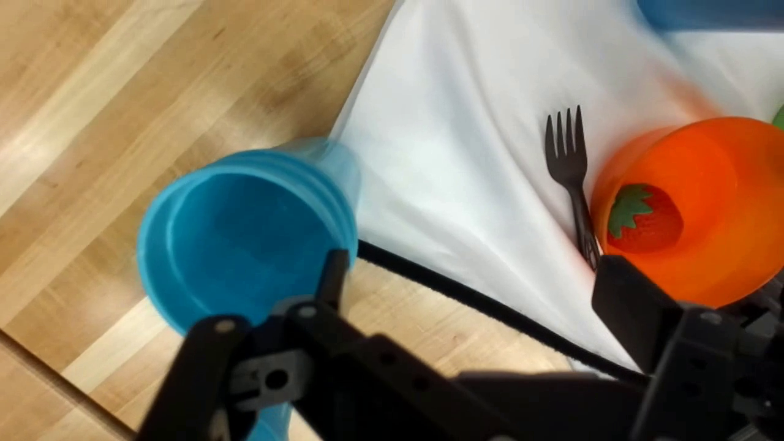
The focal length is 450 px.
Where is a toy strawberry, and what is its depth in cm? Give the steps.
Pixel: (648, 229)
Edges: (610, 211), (682, 229)
Span in pixels = √((682 - 610)² + (229 - 211)²) = 74 px
True span ≈ 4.7 cm
Depth = focal length × true span / span in pixels = 450 × 4.7 / 74 = 28.6 cm
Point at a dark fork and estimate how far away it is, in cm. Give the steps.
Pixel: (569, 163)
Edges: (560, 112), (578, 251)
Span in pixels = √((578 - 560)² + (251 - 112)²) = 140 px
True span ≈ 9.9 cm
Depth = focal length × true span / span in pixels = 450 × 9.9 / 140 = 31.8 cm
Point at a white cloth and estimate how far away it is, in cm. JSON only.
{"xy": [441, 147], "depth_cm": 29.0}
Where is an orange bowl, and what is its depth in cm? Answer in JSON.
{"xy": [728, 202], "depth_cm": 30.1}
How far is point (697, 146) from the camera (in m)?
0.288
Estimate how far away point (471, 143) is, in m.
0.289
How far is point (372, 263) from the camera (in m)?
0.319
